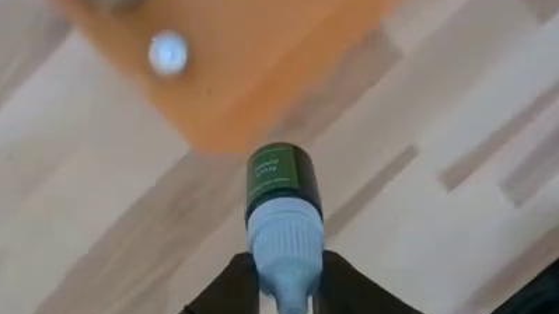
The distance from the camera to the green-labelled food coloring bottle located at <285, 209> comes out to one hundred five millimetres.
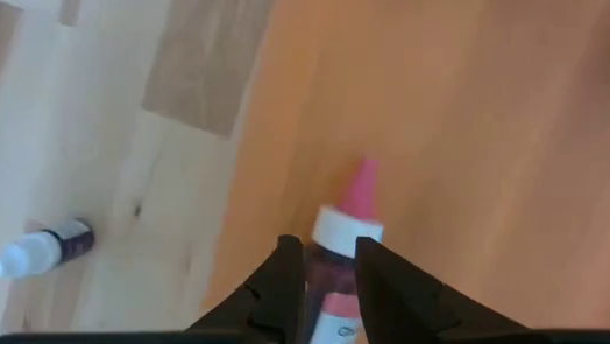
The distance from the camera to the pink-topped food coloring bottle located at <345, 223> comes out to one hundred forty-seven millimetres.
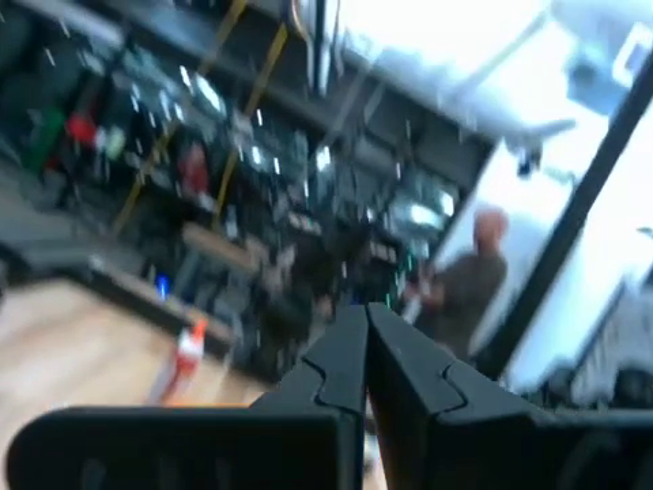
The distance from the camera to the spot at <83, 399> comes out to four hundred seventy-one millimetres.
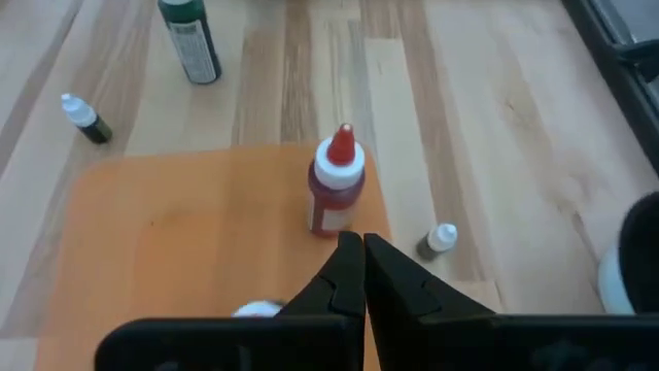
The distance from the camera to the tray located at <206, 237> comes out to two hundred fifty-seven millimetres.
